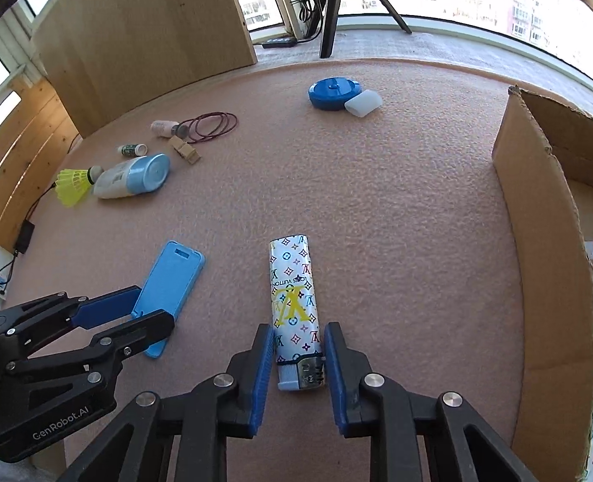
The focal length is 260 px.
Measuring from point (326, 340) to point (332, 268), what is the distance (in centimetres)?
4.5

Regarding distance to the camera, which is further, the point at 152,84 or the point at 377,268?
the point at 152,84

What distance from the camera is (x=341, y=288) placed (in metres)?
0.13

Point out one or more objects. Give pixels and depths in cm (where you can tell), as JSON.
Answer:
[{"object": "cardboard box", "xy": [548, 242]}, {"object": "lighter", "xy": [296, 305], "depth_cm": 12.5}]

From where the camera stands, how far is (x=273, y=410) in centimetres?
10.9

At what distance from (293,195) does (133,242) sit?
0.484 feet

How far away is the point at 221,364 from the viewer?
12.8 centimetres

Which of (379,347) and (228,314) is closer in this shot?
(379,347)

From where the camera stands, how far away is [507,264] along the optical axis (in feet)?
0.37

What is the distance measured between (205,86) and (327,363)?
0.41m

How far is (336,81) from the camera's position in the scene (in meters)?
0.21

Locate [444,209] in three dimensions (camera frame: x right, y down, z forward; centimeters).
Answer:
(9.0, -2.1, 13.9)

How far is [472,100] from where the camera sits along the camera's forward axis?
18.4cm

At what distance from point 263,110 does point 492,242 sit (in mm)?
232

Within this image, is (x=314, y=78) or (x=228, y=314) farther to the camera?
(x=314, y=78)

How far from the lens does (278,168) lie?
18.9 centimetres

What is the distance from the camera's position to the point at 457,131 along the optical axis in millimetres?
168

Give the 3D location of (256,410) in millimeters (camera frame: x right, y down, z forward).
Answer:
(-12, 50, 65)
